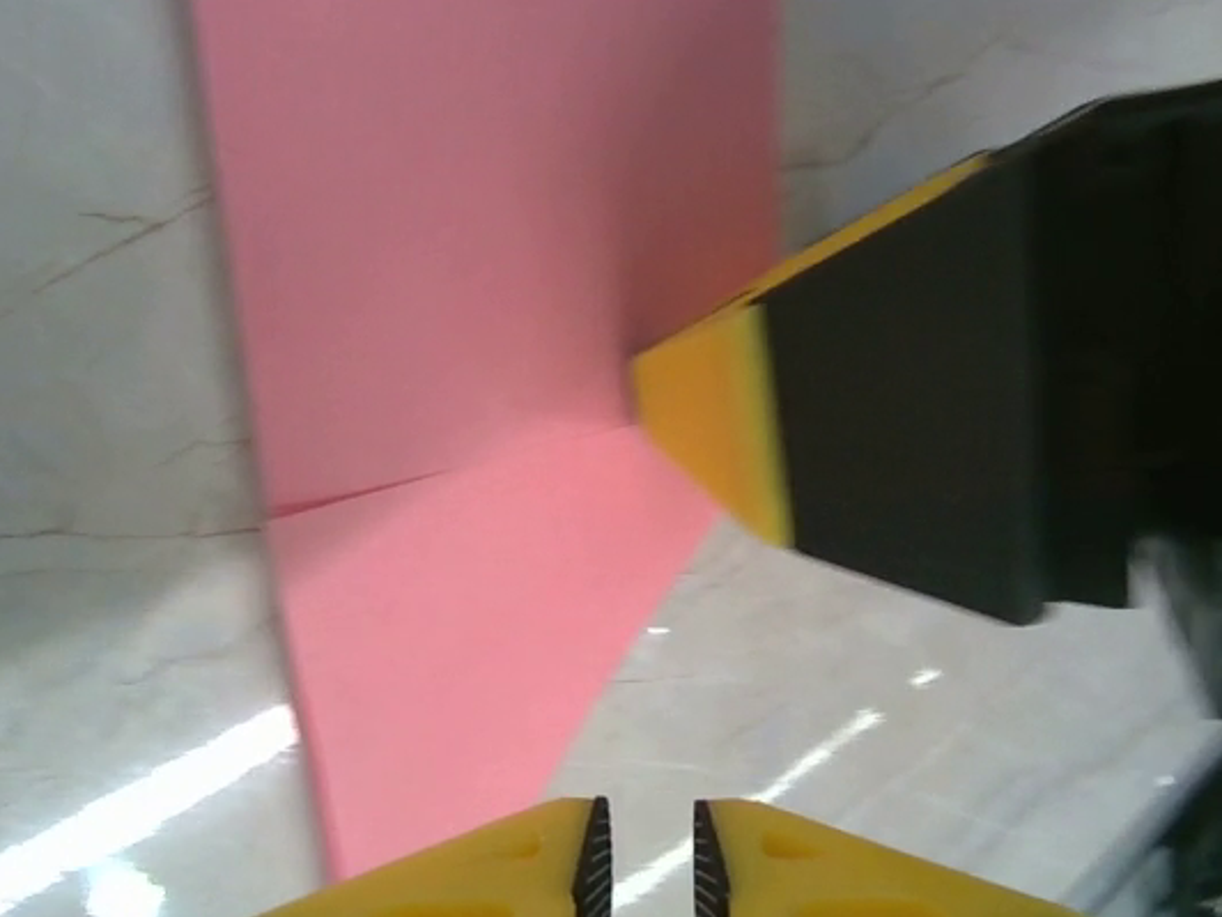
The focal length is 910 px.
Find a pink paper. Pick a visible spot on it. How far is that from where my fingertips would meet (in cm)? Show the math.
Where the fingertips would meet: at (651, 843), depth: about 9.3 cm
Pink paper: at (465, 607), depth: about 14.6 cm
Forward = object depth - fingertip depth = 14.6 - 9.3 = 5.3 cm
Right of the fingertips: about -3.0 cm
Down from the fingertips: about -1.8 cm
Total distance = sqrt(forward^2 + right^2 + down^2) = sqrt(5.3^2 + (-3.0)^2 + (-1.8)^2) = 6.4 cm
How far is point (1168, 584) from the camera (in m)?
0.121
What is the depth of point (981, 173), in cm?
10.1
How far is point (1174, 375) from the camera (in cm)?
10.7
